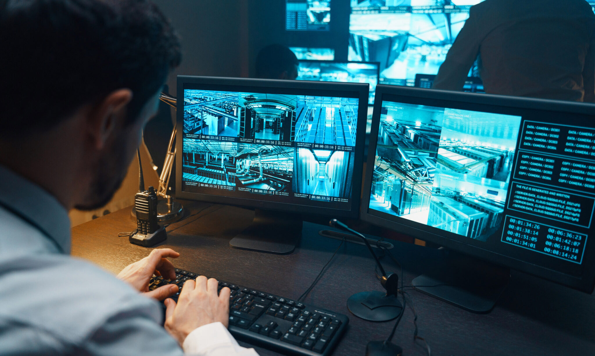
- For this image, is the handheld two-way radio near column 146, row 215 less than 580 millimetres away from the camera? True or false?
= false
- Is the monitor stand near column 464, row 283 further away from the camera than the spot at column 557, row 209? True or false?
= true
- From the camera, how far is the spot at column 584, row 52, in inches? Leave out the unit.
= 69.0
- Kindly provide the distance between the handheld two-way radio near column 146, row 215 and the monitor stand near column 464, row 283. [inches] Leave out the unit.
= 30.9
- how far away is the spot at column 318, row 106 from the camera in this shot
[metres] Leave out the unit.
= 1.134
